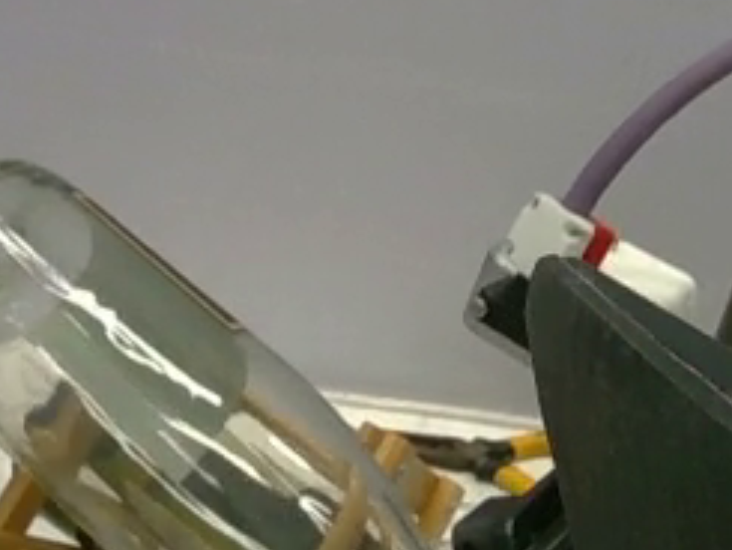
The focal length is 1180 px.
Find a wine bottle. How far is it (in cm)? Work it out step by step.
Pixel: (186, 449)
Edges: (99, 548), (276, 354)
Apparent size = √((276 − 99)² + (548 − 354)²) = 263 px
Actual size ≈ 8.5 cm
Depth = focal length × actual size / apparent size = 1180 × 8.5 / 263 = 38.1 cm
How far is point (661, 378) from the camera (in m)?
0.10
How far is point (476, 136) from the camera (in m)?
0.75
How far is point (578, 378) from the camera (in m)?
0.13
